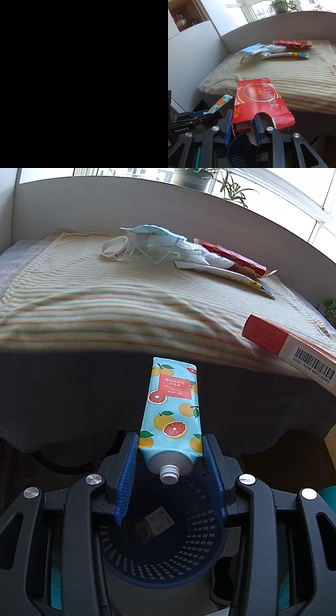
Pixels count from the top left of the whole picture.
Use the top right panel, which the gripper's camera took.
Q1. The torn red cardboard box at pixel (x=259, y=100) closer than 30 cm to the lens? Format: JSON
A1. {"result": true}

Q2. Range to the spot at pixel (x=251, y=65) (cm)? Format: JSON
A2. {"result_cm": 35.3}

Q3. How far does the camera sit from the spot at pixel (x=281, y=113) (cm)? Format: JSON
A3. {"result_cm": 10.9}

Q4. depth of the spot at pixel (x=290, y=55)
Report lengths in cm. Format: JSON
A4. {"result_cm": 29.2}

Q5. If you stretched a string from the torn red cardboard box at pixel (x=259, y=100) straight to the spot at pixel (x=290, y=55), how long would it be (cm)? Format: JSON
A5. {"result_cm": 24.0}

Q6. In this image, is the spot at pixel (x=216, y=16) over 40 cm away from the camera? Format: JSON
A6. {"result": true}

